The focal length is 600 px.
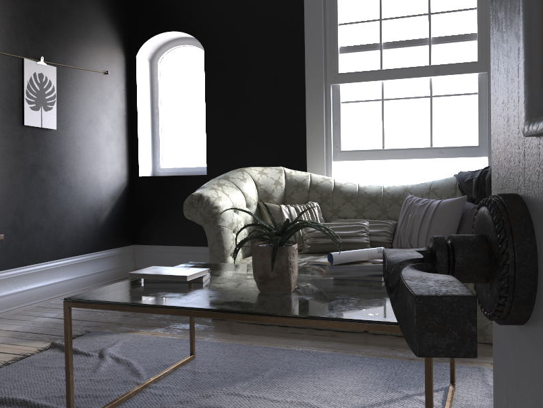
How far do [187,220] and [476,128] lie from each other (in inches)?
118

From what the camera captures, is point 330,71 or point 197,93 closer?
point 330,71

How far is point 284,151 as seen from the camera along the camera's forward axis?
592cm

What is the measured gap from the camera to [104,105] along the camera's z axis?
608 cm

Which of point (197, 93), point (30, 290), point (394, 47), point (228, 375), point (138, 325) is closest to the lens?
point (228, 375)

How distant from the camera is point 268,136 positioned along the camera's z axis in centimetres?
597

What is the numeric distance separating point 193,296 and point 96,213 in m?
3.83

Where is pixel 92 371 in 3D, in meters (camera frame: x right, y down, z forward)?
(-0.98, 0.91, 3.24)

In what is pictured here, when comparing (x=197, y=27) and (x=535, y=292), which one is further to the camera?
(x=197, y=27)

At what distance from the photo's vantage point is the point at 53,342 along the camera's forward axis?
370 centimetres

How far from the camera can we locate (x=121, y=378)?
3.12 metres

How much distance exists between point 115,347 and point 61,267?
2.05 meters

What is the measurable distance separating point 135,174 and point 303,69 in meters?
2.18

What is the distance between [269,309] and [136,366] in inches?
56.1

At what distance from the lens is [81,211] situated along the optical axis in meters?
5.73

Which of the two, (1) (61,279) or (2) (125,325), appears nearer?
(2) (125,325)

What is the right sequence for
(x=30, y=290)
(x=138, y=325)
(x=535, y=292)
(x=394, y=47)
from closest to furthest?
(x=535, y=292), (x=138, y=325), (x=30, y=290), (x=394, y=47)

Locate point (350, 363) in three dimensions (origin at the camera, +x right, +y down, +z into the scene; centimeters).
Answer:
(43, 88, 333)

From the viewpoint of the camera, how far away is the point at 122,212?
6.38m

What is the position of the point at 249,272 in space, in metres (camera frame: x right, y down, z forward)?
(-0.11, 0.34, 3.01)

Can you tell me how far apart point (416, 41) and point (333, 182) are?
58.1 inches

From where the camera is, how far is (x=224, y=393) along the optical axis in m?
2.88

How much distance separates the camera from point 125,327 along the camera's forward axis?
4232mm
